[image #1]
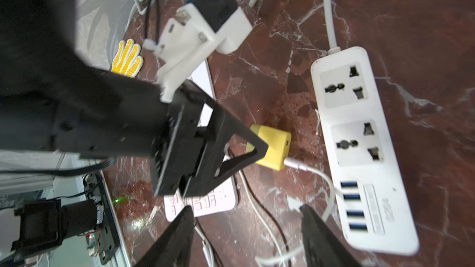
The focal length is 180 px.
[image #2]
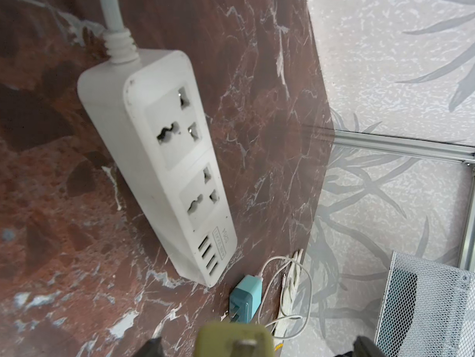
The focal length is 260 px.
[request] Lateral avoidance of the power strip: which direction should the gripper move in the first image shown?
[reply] Left
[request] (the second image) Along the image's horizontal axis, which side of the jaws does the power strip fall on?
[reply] Left
